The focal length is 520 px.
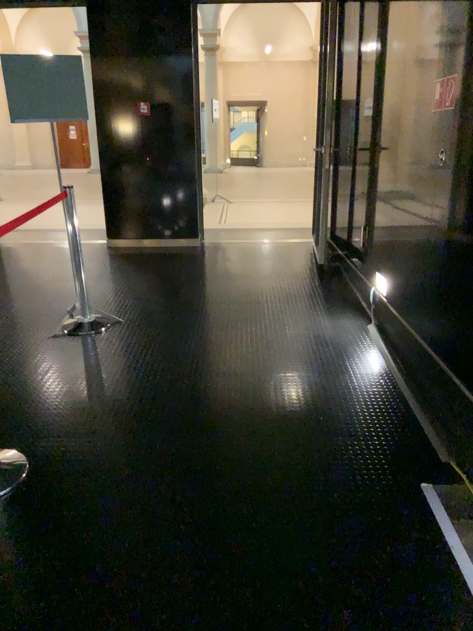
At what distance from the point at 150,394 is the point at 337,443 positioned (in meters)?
1.07

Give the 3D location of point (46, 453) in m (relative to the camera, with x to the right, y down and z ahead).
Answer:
(-0.87, 0.67, 2.43)

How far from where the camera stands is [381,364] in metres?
3.22

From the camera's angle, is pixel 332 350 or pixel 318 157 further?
pixel 318 157

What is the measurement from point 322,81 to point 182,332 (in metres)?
2.55

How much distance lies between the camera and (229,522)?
2025 mm

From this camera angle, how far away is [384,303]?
3543 millimetres

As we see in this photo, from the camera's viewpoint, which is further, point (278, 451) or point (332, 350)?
point (332, 350)

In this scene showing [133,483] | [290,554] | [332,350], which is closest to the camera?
[290,554]

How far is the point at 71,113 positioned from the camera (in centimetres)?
343

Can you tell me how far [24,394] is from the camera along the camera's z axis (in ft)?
9.73

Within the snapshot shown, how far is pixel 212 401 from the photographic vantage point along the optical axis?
2.84m

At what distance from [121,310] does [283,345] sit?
1426 millimetres

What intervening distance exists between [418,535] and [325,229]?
10.9 feet

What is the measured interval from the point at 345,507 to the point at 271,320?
79.4 inches

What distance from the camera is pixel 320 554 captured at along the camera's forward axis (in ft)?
6.17

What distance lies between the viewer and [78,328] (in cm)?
379

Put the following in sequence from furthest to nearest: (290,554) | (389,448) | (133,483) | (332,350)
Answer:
(332,350) > (389,448) > (133,483) > (290,554)

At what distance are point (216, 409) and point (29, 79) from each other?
240 centimetres

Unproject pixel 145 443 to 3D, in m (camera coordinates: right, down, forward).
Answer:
(-0.43, 0.65, 2.51)

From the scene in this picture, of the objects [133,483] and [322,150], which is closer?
[133,483]

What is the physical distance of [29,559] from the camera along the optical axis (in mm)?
1866

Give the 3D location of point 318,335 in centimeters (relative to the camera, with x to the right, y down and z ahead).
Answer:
(57, 19, 366)
